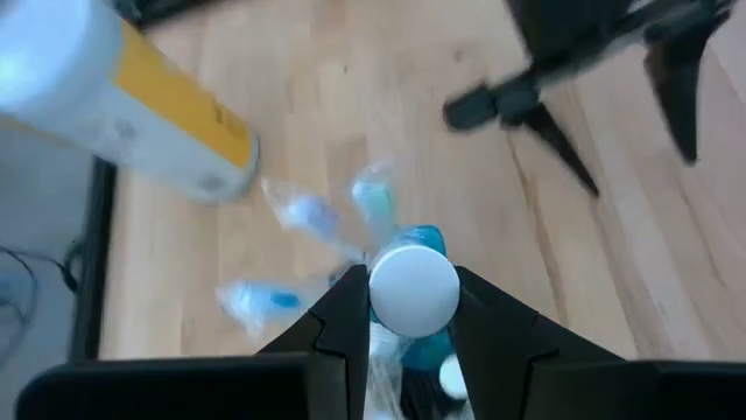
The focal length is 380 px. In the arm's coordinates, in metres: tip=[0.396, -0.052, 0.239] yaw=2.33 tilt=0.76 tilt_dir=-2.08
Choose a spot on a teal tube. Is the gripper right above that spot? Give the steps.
Teal tube: at (410, 287)
Going straight down, the gripper lands at: (410, 279)
Offset right in the picture: about 0.003 m
Offset up in the picture: about -0.006 m
Picture right, in the arm's axes = (cos(yaw), sin(yaw)) = (cos(2.33), sin(2.33)) = (-0.688, 0.725)
Picture up, in the arm's axes = (-sin(yaw), cos(yaw)) = (-0.725, -0.688)
Move = offset right * picture right + offset up * picture up = 0.003 * (-0.688, 0.725) + (-0.006) * (-0.725, -0.688) = (0.002, 0.006) m
Target = tip + move = (0.396, -0.052) + (0.002, 0.006) = (0.398, -0.046) m
Length of the move = sqrt(0.002^2 + 0.006^2) = 0.006 m
Lined up (within 0.02 m)? 0.006 < 0.02, so yes
